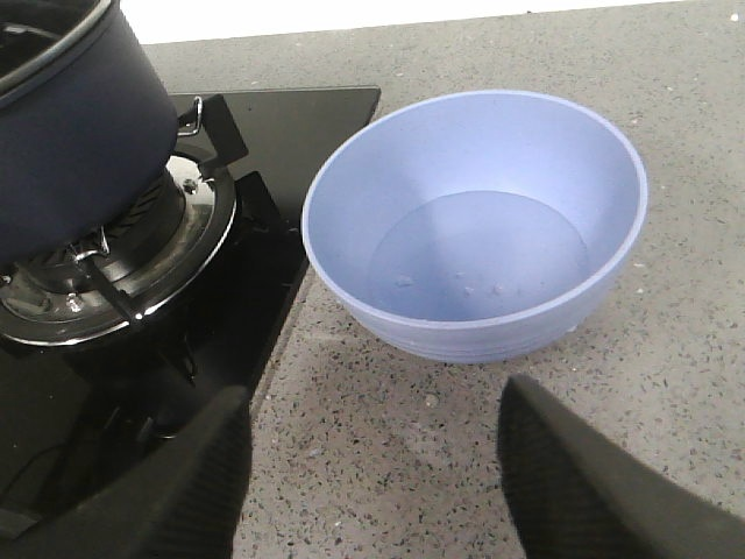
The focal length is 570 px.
<question>Which thirds line would the pot near column 89, row 122 have to cross the centre of the frame to reach: right or left?</question>
<answer>Right</answer>
<question>Should someone behind the camera, looking the same way, grab the pot near column 89, row 122 with their right or left hand to avoid reaching across their body?</question>
<answer>Left</answer>
